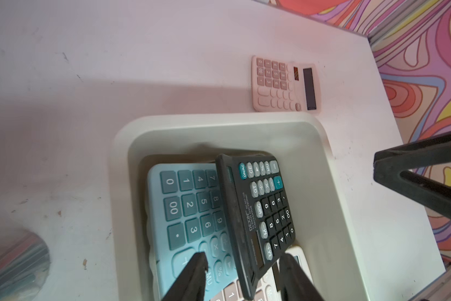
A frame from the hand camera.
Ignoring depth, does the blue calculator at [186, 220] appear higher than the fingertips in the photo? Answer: Yep.
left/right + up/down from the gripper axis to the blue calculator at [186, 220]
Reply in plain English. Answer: You'd move 49mm left and 33mm down.
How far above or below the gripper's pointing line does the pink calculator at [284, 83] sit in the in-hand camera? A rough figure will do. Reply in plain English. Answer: Should be 50mm up.
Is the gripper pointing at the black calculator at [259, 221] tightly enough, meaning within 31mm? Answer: Nope
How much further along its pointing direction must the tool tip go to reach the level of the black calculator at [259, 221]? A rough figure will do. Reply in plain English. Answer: Roughly 86mm.
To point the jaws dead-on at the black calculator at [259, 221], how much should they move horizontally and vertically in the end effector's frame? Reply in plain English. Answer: The gripper should go 20mm right and 57mm down.
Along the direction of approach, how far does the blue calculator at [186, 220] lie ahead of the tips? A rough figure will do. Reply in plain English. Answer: Around 64mm forward.
